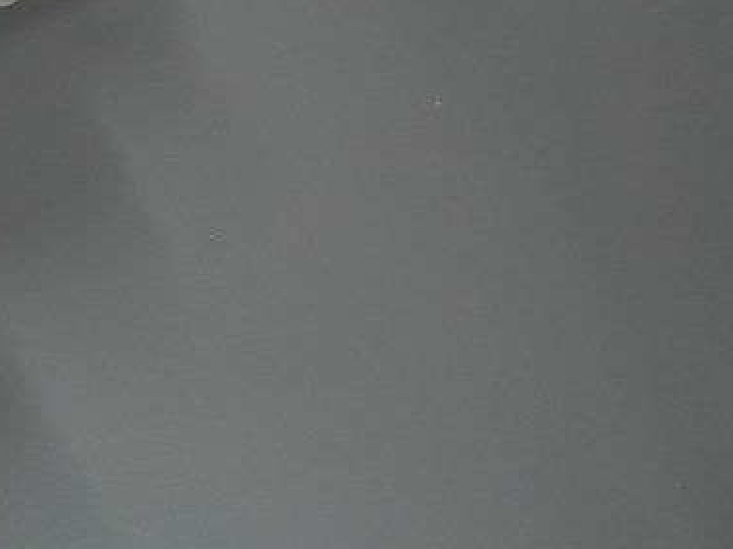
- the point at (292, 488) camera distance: 351 mm
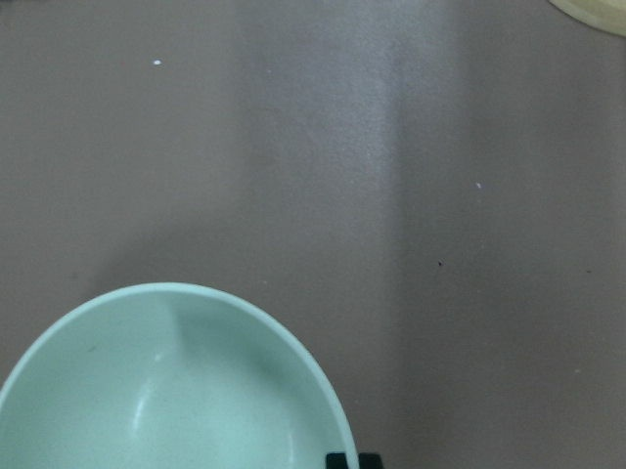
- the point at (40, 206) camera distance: 239 mm
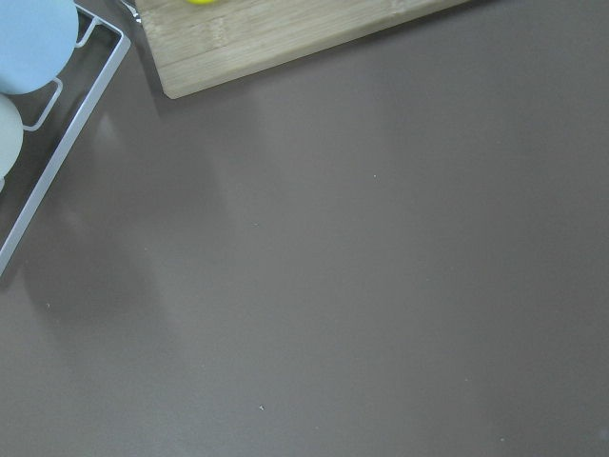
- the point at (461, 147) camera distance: 345 mm
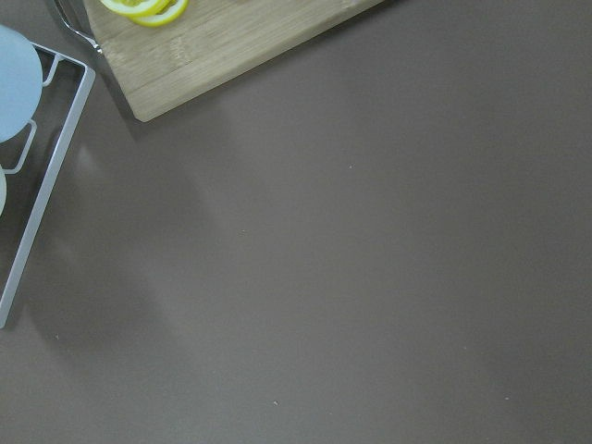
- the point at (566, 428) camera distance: 352 mm
